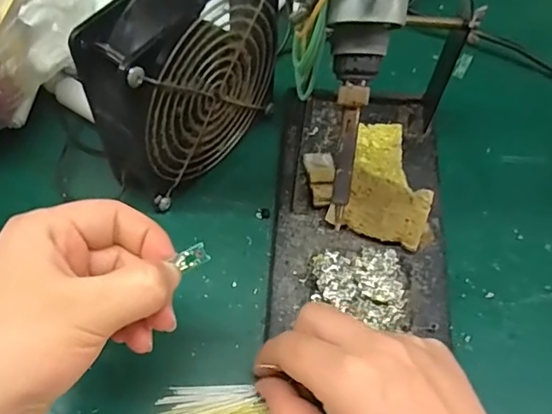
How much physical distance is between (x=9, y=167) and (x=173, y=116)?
14.0 cm

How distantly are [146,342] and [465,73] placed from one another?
0.312 meters

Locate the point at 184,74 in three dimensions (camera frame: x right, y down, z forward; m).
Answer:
(-0.048, -0.067, 0.278)

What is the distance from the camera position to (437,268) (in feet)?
1.042

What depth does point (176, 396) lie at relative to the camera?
0.899 ft

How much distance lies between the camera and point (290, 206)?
1.093 feet

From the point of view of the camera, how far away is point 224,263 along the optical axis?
32.3 cm

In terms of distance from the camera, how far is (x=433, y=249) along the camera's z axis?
0.324 meters

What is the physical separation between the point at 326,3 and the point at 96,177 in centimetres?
20.9

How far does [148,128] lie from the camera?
10.93 inches

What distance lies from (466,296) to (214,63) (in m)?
0.196

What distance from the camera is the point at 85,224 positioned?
8.41 inches

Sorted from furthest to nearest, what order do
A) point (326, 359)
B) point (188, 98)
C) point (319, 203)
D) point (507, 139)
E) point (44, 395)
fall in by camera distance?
point (507, 139) → point (319, 203) → point (188, 98) → point (326, 359) → point (44, 395)

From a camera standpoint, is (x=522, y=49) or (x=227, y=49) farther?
(x=522, y=49)

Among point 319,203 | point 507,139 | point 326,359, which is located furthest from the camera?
point 507,139

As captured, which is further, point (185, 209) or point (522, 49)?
point (522, 49)

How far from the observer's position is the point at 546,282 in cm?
32.9

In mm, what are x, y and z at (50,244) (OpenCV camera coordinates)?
(-90, 15, 202)

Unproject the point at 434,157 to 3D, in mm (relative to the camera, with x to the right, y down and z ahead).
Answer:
(99, -30, 361)

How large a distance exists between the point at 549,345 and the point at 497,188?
106mm

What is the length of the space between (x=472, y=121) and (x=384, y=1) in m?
0.202

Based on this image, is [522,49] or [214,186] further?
[522,49]

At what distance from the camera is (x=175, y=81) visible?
274 mm
